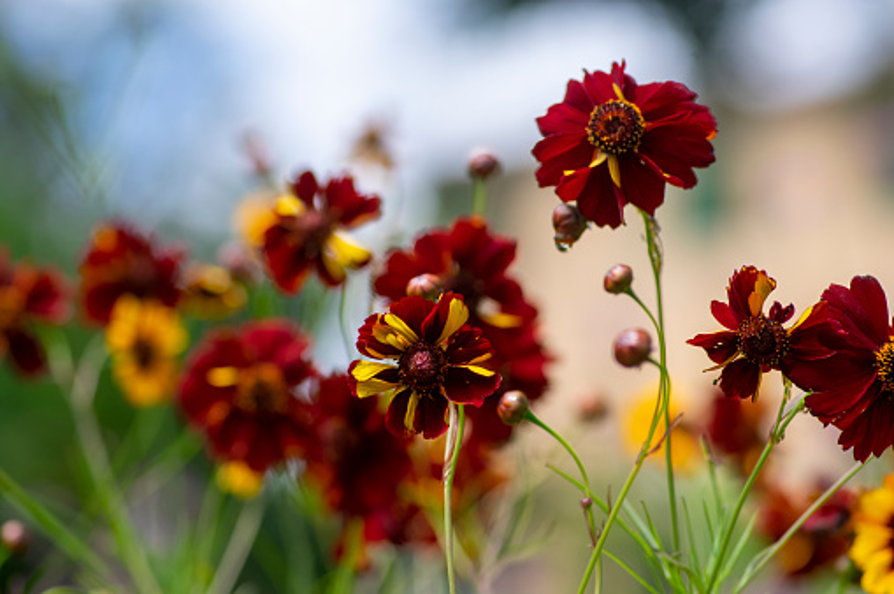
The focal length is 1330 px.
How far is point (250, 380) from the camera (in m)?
0.32
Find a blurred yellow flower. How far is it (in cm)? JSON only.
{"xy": [144, 348], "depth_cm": 38.4}
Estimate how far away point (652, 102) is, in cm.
24.1
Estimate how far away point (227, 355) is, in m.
0.32
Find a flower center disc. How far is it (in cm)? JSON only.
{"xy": [615, 127], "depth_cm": 23.9}
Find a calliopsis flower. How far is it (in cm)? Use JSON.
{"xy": [622, 143], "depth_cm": 23.9}
